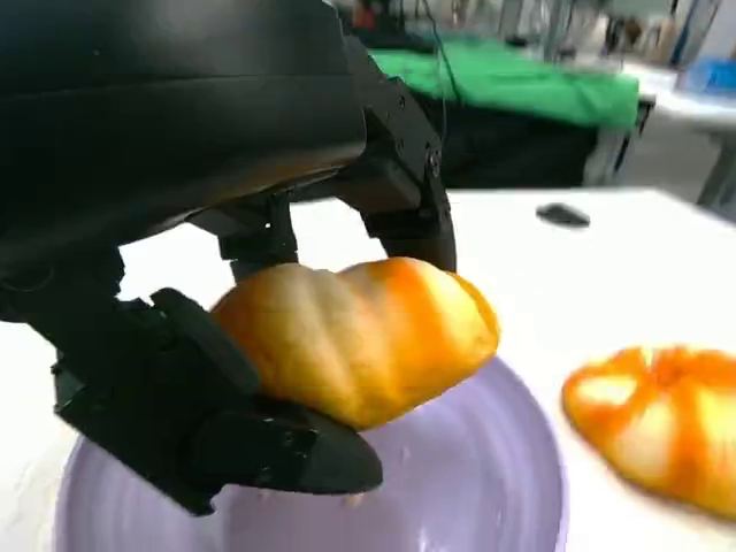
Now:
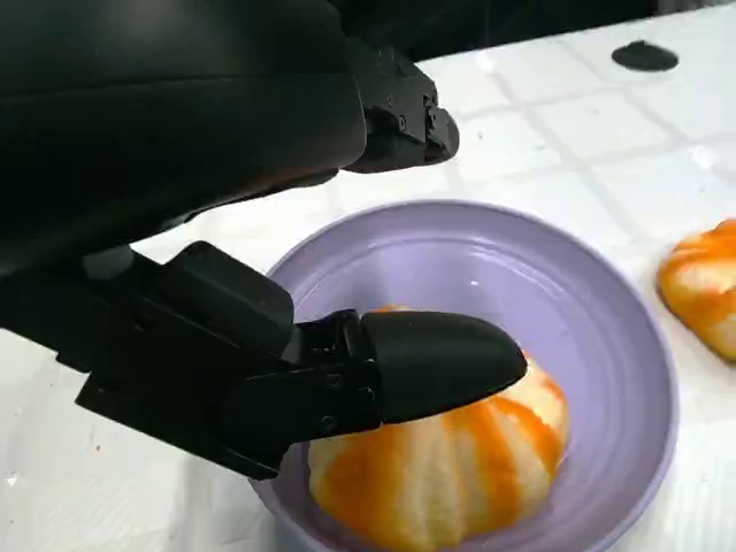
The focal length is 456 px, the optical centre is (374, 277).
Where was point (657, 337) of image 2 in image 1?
[553, 442]
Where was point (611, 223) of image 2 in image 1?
[523, 342]
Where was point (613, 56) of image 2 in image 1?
[537, 212]
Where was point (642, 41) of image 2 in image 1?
[561, 203]
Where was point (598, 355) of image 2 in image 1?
[497, 461]
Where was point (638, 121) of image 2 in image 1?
[554, 262]
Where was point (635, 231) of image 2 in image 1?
[545, 351]
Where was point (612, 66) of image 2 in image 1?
[535, 219]
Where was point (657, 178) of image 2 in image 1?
[568, 309]
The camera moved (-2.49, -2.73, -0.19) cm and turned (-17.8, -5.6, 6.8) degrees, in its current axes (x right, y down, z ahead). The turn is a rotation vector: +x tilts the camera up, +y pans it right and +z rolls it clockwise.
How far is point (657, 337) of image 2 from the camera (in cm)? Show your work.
In image 1: (553, 442)
Lens distortion: small
With the camera's turn undone = (553, 442) rotated by (17.8, 5.6, -6.8) degrees = (605, 273)
Disparity in y = 273 - 337 = -64 px
Pixels from centre = 273 - 277 = -4 px
Depth = (focal length · move down - pixels from centre · move ahead) / disparity = (456 · (-2.73) - (-4) · (-0.19)) / (-64) = (-1244.88 - 0.76) / (-64) = -1245.64 / (-64) = 19.5 cm
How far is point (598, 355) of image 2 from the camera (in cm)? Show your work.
In image 1: (497, 461)
Lens distortion: small
With the camera's turn undone = (497, 461) rotated by (17.8, 5.6, -6.8) degrees = (549, 296)
Disparity in y = 296 - 355 = -59 px
Pixels from centre = 296 - 277 = 19 px
Depth = (focal length · move down - pixels from centre · move ahead) / disparity = (456 · (-2.73) - 19 · (-0.19)) / (-59) = (-1244.88 - (-3.61)) / (-59) = -1241.27 / (-59) = 21.0 cm
